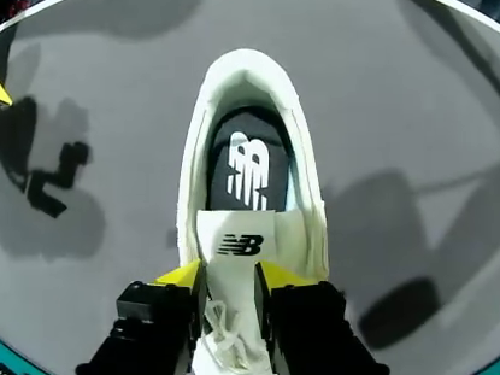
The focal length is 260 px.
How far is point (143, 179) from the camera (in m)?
0.233
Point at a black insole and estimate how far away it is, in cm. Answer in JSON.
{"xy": [248, 154], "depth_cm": 18.4}
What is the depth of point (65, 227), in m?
0.228
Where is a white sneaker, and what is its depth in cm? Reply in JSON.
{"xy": [248, 188], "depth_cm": 18.2}
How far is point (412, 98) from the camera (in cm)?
23.5
